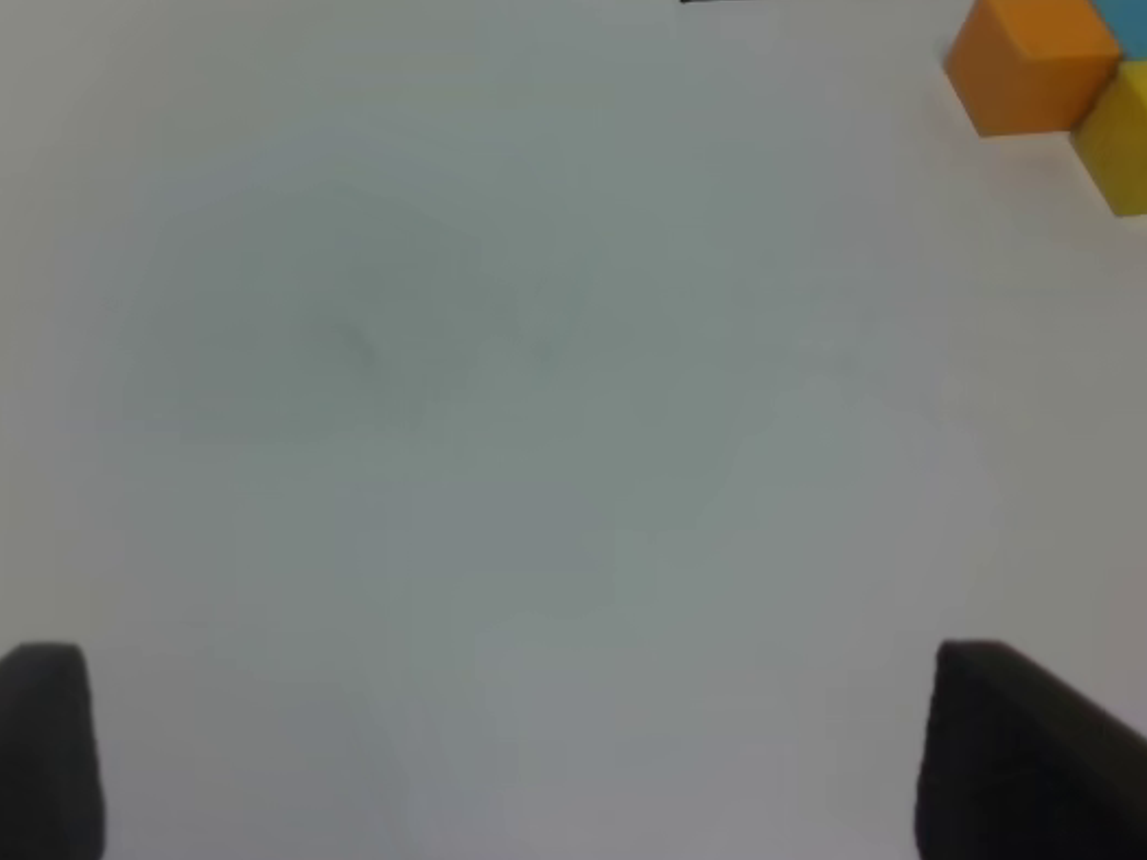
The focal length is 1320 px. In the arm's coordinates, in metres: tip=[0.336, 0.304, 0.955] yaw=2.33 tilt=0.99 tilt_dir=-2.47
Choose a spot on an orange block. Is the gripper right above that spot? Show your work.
Orange block: pixel (1027, 53)
Going straight down, the gripper lands: below the picture
Gap right in the picture ≈ 0.214 m
Gap up in the picture ≈ 0.301 m
Picture right, in the arm's axes = (cos(yaw), sin(yaw)) = (cos(2.33), sin(2.33)) = (-0.688, 0.725)
Picture up, in the arm's axes = (-sin(yaw), cos(yaw)) = (-0.725, -0.688)
Move = gap right × picture right + gap up × picture up = 0.214 × (-0.688, 0.725) + 0.301 × (-0.725, -0.688) = (-0.365, -0.052) m
New position = tip + move = (0.336, 0.304) + (-0.365, -0.052) = (-0.029, 0.252) m
Length of the move = √((-0.365)² + (-0.052)²) = 0.369 m
Lined up (within 0.02 m)? 0.369 ≥ 0.02, so no
